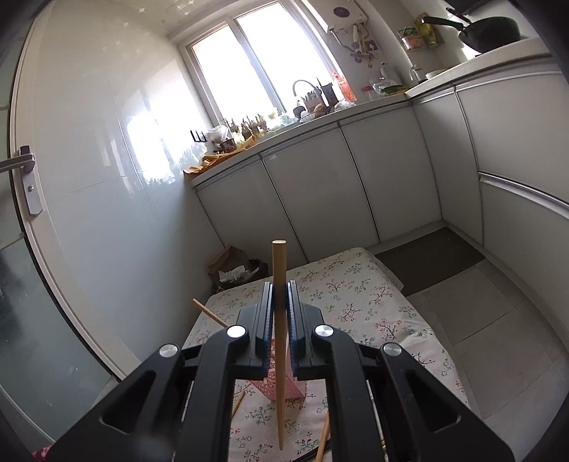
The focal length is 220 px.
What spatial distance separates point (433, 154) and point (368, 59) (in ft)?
2.984

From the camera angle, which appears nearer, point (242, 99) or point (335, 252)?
point (335, 252)

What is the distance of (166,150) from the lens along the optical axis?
3.054ft

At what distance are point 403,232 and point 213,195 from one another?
3.298ft

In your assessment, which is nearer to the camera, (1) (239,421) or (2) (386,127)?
(1) (239,421)

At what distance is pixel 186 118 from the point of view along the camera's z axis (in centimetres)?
120.2

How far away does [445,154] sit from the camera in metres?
0.689

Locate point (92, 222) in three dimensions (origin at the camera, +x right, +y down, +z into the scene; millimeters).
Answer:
(-562, -40, 476)

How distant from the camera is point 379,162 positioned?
90.4 cm

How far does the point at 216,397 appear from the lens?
4.5 cm

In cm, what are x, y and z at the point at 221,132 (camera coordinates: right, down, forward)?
(-43.5, -75.8, 143.7)

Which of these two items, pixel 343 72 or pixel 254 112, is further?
pixel 254 112

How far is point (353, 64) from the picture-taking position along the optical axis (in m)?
1.126

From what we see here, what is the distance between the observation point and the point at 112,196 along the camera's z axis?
0.576 m

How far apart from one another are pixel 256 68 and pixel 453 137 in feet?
4.841

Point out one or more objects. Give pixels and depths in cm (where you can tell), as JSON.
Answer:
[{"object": "dark floor mat", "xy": [430, 259], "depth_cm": 85.6}, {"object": "door handle", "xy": [21, 165]}, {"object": "open cardboard box", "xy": [233, 264]}, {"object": "white water heater", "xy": [343, 16]}, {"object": "bright double window", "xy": [262, 60]}, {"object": "countertop", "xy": [285, 134], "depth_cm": 92.1}]

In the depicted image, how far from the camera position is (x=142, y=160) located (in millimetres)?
750

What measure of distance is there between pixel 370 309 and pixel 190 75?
206.7 cm
